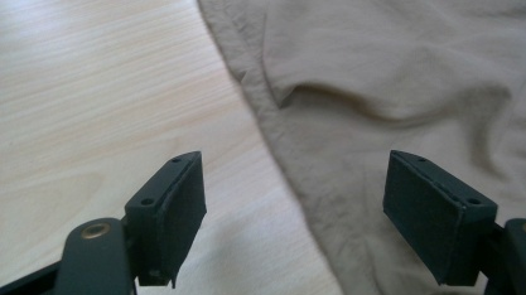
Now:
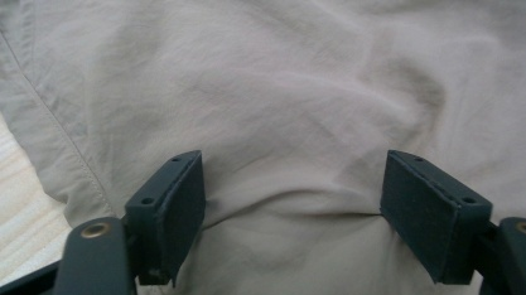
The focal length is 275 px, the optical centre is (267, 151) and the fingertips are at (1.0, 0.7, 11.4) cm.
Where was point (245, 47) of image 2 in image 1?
[447, 24]
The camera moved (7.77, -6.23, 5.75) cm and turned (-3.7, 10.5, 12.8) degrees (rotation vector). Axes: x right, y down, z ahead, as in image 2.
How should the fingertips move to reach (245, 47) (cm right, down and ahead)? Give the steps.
Same point in image 1: (447, 24)
Lens distortion: small
With the camera's turn undone = (447, 24) rotated by (3.7, -10.5, -12.8) degrees = (356, -16)
Disparity in x = 356 - 245 = 111 px
Pixels from centre = 356 - 267 = 89 px
Depth = (focal length × move right - pixels from centre × move ahead) / disparity = (275 × 7.77 - 89 × 5.75) / 111 = (2136.75 - 511.75) / 111 = 1625 / 111 = 14.6 cm
Right of the camera = (x - centre x) × depth / focal length = (245 - 267) × 14.6 / 275 = -1.2 cm
Down from the camera = (y - centre y) × depth / focal length = (47 - 151) × 14.6 / 275 = -5.5 cm
From the fingertips = (right, down, depth) - fingertips = (-1.2, -5.5, 14.6) - (1.0, 0.7, 11.4) = (-2.2, -6.2, 3.2) cm
Is that point where the fingertips would close? no
